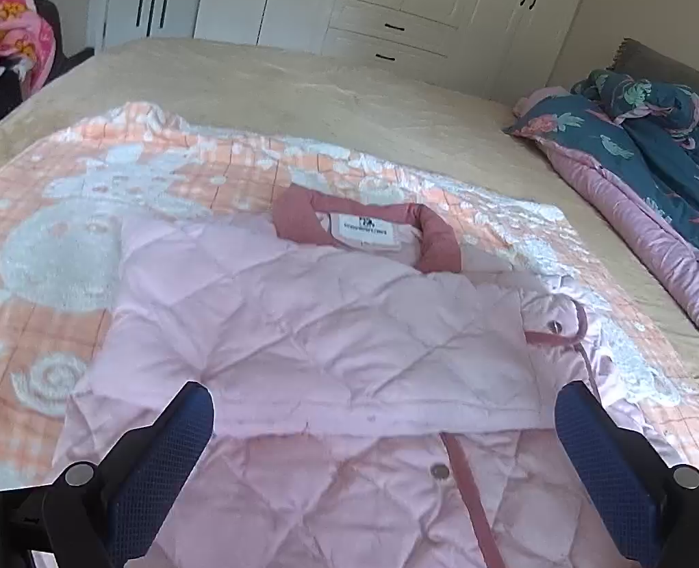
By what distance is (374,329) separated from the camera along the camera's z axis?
32.8cm

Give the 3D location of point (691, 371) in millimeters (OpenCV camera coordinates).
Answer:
(558, 152, 514)

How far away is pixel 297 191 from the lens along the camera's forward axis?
0.521m

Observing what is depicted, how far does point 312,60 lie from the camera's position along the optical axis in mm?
1425

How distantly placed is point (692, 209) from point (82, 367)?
120.0 cm

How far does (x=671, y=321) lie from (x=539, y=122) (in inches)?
32.51

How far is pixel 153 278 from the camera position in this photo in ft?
1.040

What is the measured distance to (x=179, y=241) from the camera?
35.0 cm

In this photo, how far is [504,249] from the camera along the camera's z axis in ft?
2.095

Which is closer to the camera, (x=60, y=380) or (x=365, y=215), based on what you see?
(x=60, y=380)

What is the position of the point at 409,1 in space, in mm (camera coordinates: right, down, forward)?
(343, -1750, 2174)

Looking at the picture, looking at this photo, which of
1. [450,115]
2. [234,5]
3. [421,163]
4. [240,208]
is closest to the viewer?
[240,208]

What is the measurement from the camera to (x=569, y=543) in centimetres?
25.3

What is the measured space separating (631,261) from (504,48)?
2.296 meters

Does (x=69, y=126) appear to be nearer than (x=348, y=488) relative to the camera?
No

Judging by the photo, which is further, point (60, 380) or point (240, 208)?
point (240, 208)

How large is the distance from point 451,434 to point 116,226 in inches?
16.83

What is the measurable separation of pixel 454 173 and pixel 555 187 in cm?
37.1

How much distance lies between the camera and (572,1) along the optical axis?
2.157m

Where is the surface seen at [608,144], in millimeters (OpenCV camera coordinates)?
(748, -408, 1012)

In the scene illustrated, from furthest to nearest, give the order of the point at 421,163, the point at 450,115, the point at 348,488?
the point at 450,115 > the point at 421,163 > the point at 348,488

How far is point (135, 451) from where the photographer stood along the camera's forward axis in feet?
0.250

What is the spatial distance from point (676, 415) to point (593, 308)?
8.59 inches
